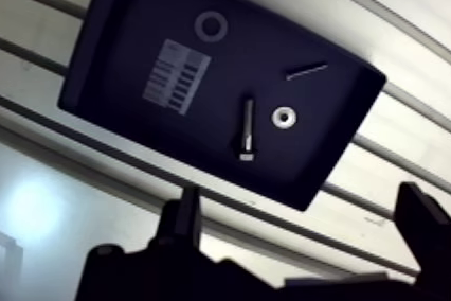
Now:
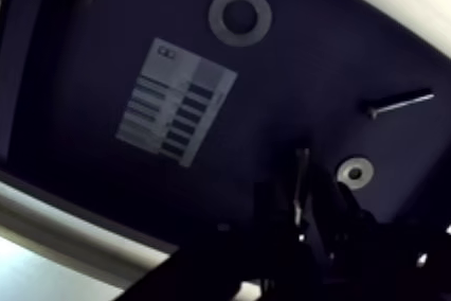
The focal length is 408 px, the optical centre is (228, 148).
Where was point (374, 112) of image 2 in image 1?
[288, 77]
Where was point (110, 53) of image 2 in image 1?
[141, 47]
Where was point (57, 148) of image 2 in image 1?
[105, 105]
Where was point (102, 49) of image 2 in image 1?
[136, 45]
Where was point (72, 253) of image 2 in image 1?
[106, 184]
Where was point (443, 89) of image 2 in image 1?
[333, 61]
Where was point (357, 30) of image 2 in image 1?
[275, 30]
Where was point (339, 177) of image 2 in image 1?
[273, 120]
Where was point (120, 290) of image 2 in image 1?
[138, 210]
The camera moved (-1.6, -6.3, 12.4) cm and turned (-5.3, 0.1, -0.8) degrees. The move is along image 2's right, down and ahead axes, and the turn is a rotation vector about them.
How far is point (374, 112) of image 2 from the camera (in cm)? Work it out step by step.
In image 1: (288, 77)
Lens distortion: too large to triangulate
Depth ≈ 16.0 cm
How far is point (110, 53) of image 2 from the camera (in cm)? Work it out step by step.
In image 1: (141, 47)
Lens distortion: too large to triangulate
Depth ≈ 15.6 cm
